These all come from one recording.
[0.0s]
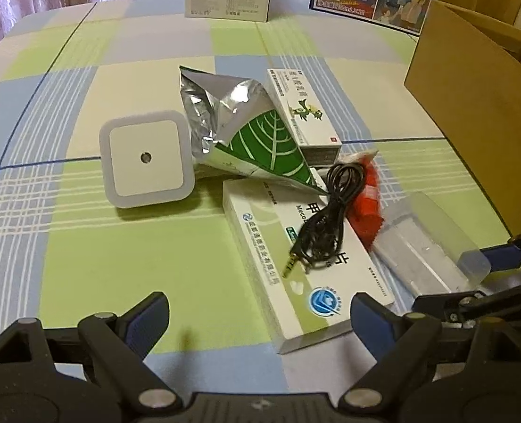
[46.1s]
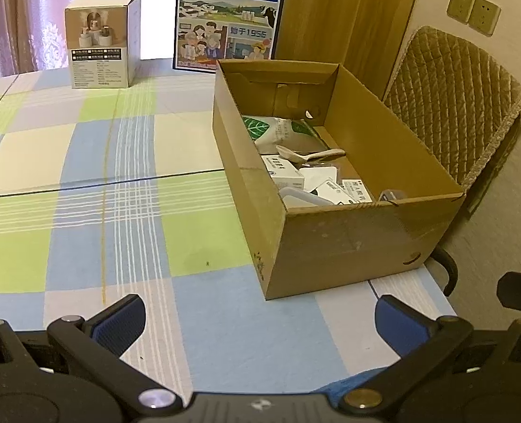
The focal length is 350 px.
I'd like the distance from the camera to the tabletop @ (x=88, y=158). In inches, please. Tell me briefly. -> Looks like 19.1 inches.
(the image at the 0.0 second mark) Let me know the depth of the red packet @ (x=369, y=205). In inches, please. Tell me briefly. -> Approximately 8.6 inches.
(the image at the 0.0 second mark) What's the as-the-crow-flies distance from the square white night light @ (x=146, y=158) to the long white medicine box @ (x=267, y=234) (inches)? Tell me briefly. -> Just about 3.8 inches.
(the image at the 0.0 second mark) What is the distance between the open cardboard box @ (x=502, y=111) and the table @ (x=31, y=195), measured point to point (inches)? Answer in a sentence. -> My estimate is 16.2 inches.
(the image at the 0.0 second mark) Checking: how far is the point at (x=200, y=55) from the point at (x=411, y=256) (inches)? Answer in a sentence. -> It comes to 12.9 inches.
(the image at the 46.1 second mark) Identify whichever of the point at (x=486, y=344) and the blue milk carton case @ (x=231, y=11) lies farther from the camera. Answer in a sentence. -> It's the blue milk carton case @ (x=231, y=11).
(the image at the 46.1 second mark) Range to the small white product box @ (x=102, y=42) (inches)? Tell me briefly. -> Estimated at 22.4 inches.
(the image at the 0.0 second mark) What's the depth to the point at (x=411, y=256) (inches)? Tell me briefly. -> Around 9.6 inches.
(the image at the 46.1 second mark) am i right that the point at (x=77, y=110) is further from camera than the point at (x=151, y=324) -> yes
